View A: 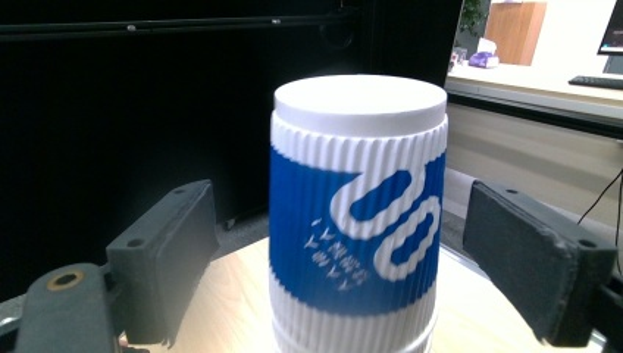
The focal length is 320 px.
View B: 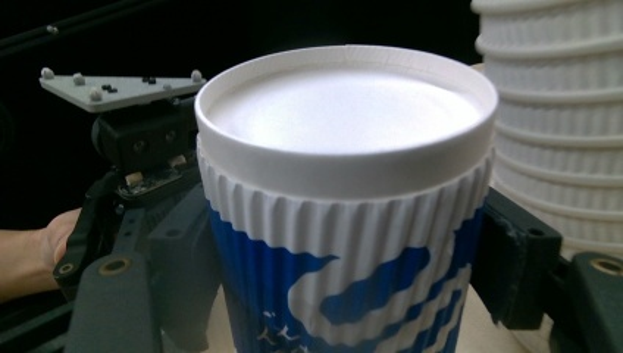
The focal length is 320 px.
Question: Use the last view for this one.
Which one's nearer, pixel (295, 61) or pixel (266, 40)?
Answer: Pixel (295, 61)

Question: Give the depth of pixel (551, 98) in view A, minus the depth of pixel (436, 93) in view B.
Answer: 1.200 metres

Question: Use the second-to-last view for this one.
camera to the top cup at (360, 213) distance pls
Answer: 0.094 metres

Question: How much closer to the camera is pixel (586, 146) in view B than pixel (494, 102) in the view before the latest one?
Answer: 1.048 metres

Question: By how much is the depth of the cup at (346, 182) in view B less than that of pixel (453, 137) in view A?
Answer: 1.645 metres

